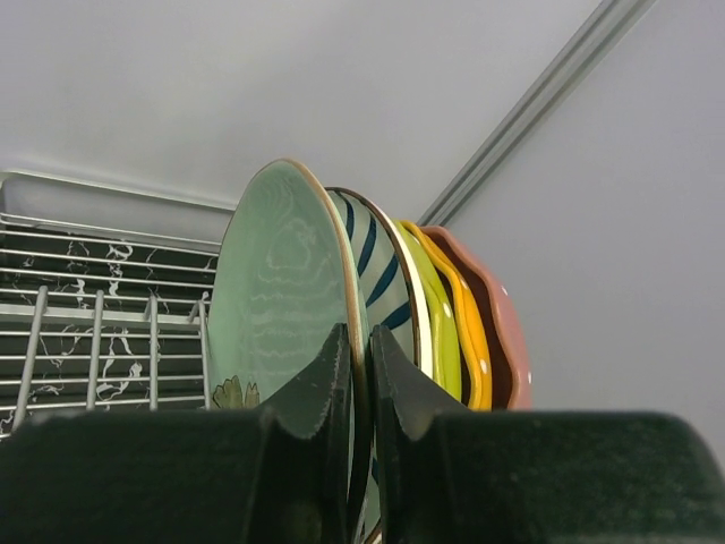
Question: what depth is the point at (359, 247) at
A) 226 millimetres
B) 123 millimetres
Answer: A

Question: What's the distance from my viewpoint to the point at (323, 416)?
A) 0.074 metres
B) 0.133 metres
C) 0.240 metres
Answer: A

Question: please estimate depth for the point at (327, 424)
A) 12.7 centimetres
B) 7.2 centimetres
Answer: B

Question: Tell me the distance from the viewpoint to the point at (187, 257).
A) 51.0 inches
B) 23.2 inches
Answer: B

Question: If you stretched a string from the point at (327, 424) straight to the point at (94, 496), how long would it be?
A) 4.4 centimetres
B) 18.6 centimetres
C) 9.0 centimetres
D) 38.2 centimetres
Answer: A

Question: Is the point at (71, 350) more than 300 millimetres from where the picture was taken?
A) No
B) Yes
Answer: B

